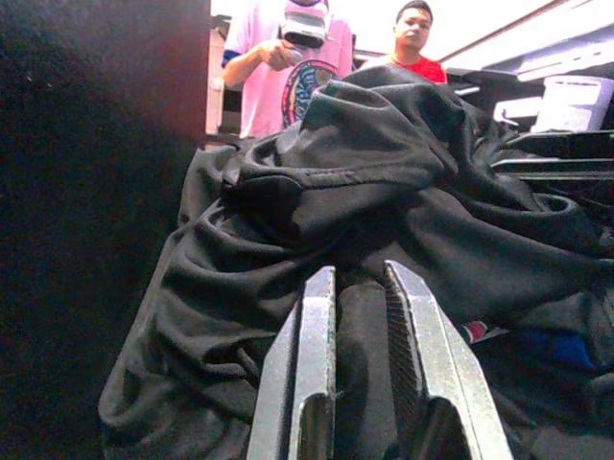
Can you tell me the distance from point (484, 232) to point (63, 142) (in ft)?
0.555

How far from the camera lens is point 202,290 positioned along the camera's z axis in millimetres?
169

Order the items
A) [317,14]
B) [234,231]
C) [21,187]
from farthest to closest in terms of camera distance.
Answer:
1. [317,14]
2. [234,231]
3. [21,187]

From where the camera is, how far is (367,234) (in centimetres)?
17.6

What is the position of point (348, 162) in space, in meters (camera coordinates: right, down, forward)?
(0.018, -0.030, 0.176)

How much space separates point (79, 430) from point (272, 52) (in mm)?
1137

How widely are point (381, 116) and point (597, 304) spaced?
126 mm

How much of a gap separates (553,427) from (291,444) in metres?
0.161

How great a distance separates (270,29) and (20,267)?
124.2 cm

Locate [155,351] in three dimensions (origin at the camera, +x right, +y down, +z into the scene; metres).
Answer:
(-0.065, 0.052, 0.166)

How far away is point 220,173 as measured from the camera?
0.261m

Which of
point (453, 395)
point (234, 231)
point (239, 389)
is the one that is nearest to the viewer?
point (453, 395)

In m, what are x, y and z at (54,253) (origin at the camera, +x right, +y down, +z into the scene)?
(-0.090, 0.008, 0.137)

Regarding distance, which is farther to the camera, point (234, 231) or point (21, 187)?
point (234, 231)

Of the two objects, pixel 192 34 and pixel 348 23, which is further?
pixel 348 23

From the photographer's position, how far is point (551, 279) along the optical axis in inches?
6.53

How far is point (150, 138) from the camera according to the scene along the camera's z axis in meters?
0.213

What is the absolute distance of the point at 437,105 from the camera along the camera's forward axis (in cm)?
17.8

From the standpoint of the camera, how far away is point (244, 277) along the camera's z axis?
0.528 ft

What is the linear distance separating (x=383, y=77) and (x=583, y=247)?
0.424 ft

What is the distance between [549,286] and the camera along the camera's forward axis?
6.50 inches

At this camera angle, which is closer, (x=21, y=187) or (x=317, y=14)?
(x=21, y=187)

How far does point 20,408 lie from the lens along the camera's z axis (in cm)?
12.7
